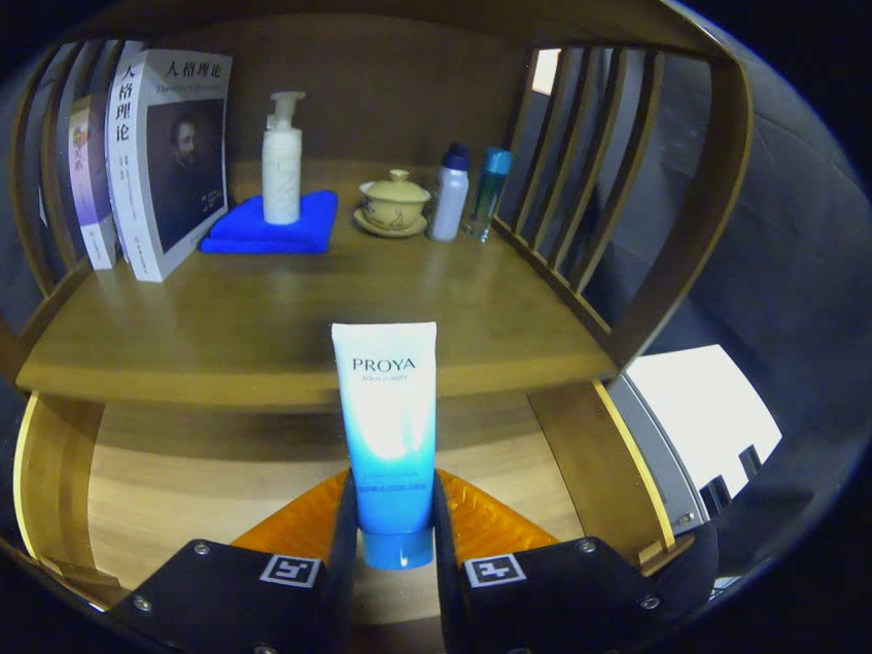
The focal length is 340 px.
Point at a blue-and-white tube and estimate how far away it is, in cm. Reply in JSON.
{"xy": [386, 422], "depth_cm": 12.0}
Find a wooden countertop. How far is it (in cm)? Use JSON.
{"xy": [260, 330], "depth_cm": 23.5}
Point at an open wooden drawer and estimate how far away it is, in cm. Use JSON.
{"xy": [158, 484], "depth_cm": 21.8}
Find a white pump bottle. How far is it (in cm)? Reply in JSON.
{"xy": [282, 160], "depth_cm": 28.9}
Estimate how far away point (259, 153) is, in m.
0.353
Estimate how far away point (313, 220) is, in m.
0.346
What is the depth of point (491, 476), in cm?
27.8
